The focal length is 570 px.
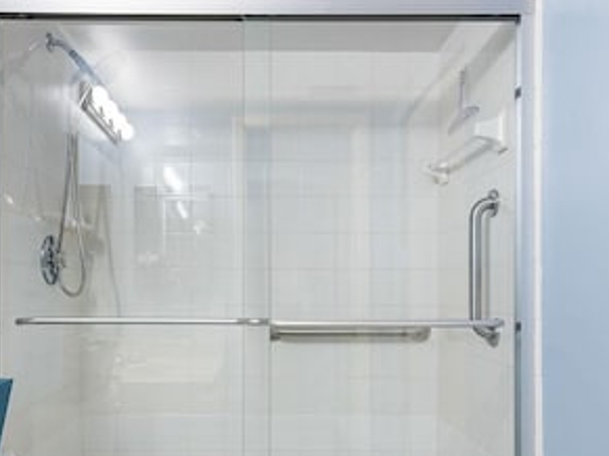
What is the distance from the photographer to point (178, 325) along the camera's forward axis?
1.76 meters

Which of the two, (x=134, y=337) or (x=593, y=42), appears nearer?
(x=593, y=42)

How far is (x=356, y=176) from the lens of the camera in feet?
6.13

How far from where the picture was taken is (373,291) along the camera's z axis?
182 centimetres

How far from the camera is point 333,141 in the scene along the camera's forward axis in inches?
73.4

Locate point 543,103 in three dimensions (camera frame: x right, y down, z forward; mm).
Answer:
(632, -321, 1630)

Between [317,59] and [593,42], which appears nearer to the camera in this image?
[593,42]

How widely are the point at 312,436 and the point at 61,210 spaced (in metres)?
1.07

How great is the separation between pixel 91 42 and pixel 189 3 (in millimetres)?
342

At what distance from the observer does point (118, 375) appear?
5.77ft

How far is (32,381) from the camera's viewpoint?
1648mm

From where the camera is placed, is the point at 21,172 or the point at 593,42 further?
the point at 21,172

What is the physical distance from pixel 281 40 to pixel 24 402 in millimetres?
1339

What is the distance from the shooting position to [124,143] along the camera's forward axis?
1809 mm

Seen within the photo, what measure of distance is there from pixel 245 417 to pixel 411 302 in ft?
2.09

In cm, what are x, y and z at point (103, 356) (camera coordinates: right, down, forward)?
(-65, 42, 175)

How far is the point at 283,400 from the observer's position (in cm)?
174

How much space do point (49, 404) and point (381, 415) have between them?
107 cm

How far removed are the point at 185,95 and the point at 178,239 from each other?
454 millimetres

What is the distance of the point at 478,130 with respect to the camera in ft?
5.94

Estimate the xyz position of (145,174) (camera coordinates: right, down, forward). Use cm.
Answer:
(-51, -16, 181)
